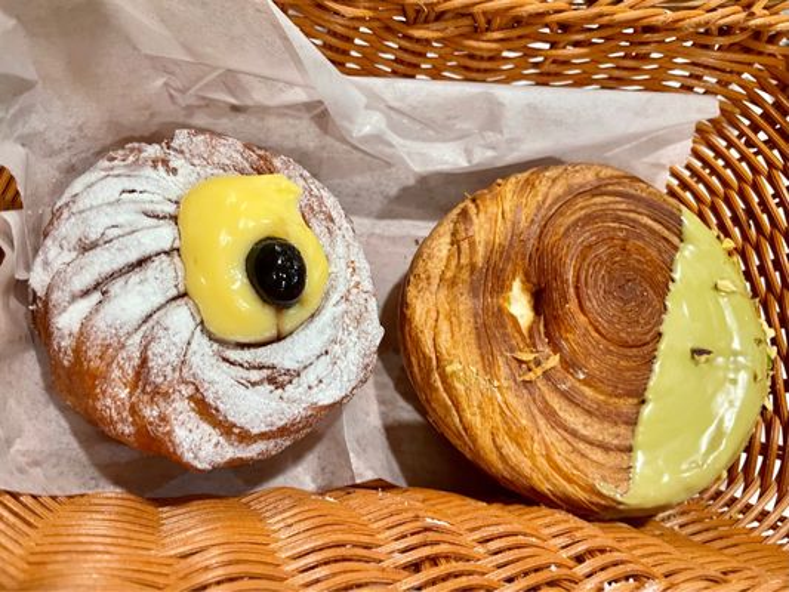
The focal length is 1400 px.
The estimated depth of the point at (242, 83) from the camera is 41 cm.
The vector from the dark cherry at (277, 271) to the point at (486, 138) has a length of 10 cm.
In this image, the depth of the round croissant is roughly 41 cm.
